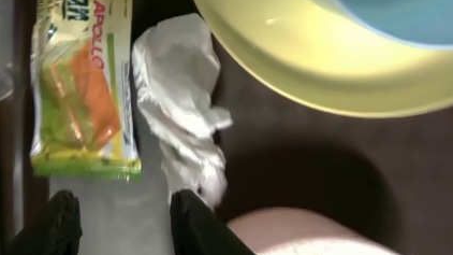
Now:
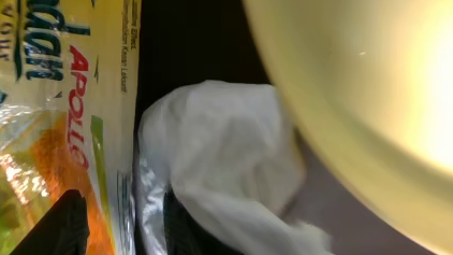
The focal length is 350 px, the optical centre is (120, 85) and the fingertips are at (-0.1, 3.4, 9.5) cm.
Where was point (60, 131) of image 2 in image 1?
[86, 50]
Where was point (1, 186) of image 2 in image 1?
[51, 84]
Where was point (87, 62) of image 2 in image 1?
[104, 7]
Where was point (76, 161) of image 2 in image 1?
[96, 66]
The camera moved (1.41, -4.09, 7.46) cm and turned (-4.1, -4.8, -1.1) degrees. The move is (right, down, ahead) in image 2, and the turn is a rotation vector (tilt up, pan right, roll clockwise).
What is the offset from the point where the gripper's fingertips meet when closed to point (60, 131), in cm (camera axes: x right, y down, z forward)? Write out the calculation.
Same point in image 1: (86, 50)
Lens distortion: small
With the camera's turn undone = (86, 50) rotated by (4.1, 4.8, 1.1) degrees = (116, 24)
Parallax in y = 24 − 131 = -107 px
Pixels from centre = 24 − 85 = -61 px
Depth = (focal length × move down − pixels from centre × move ahead) / parallax = (350 × (-4.09) − (-61) × 7.46) / (-107) = (-1431.5 − (-455.06)) / (-107) = -976.44 / (-107) = 9.1 cm
Right of the camera = (x − centre x) × depth / focal length = (60 − 120) × 9.1 / 350 = -1.6 cm
Down from the camera = (y − centre y) × depth / focal length = (131 − 85) × 9.1 / 350 = 1.2 cm
From the fingertips = (right, down, depth) − fingertips = (-1.6, 1.2, 9.1) − (-0.1, 3.4, 9.5) = (-1.5, -2.2, -0.4) cm
Between the fingers? no
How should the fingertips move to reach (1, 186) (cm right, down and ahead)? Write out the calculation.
Same point in image 1: (51, 84)
Lens distortion: small
With the camera's turn undone = (51, 84) rotated by (4.1, 4.8, 1.1) degrees = (81, 58)
Parallax in y = 58 − 186 = -128 px
Pixels from centre = 58 − 85 = -27 px
Depth = (focal length × move down − pixels from centre × move ahead) / parallax = (350 × (-4.09) − (-27) × 7.46) / (-128) = (-1431.5 − (-201.42)) / (-128) = -1230.08 / (-128) = 9.6 cm
Right of the camera = (x − centre x) × depth / focal length = (1 − 120) × 9.6 / 350 = -3.3 cm
Down from the camera = (y − centre y) × depth / focal length = (186 − 85) × 9.6 / 350 = 2.8 cm
From the fingertips = (right, down, depth) − fingertips = (-3.3, 2.8, 9.6) − (-0.1, 3.4, 9.5) = (-3.2, -0.6, 0.1) cm
Between the fingers? maybe
